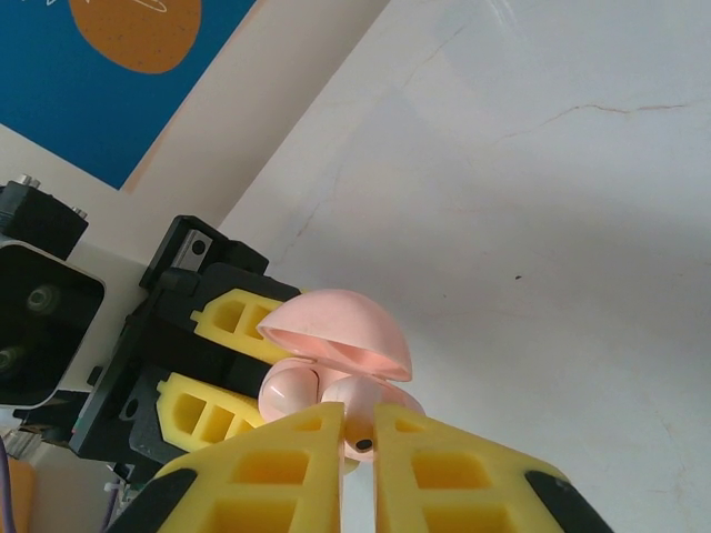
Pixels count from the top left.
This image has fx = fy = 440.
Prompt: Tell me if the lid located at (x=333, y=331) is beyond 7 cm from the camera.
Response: Yes.

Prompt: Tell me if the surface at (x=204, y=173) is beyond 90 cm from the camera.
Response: No.

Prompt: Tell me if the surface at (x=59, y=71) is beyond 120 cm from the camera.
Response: No.

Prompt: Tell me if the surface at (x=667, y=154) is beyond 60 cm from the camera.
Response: No.

